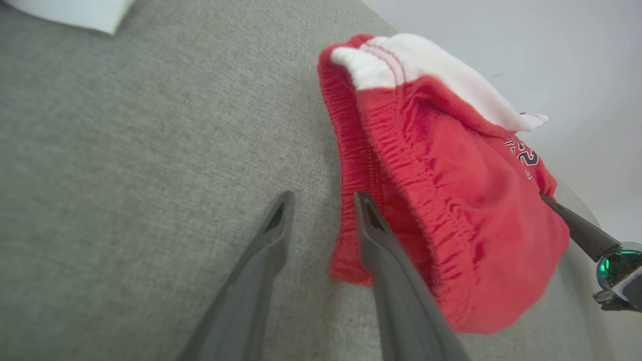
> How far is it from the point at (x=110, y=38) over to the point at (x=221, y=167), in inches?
Around 2.3 inches.
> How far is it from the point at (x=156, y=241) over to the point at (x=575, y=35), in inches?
Around 22.1 inches.
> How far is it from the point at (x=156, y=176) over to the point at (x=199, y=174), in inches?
Around 0.5 inches.
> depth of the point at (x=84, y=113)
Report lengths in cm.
Around 7.2 centimeters.
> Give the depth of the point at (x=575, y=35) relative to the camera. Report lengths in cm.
Around 34.4 centimeters.
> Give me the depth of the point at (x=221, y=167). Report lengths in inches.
Around 3.4 inches.
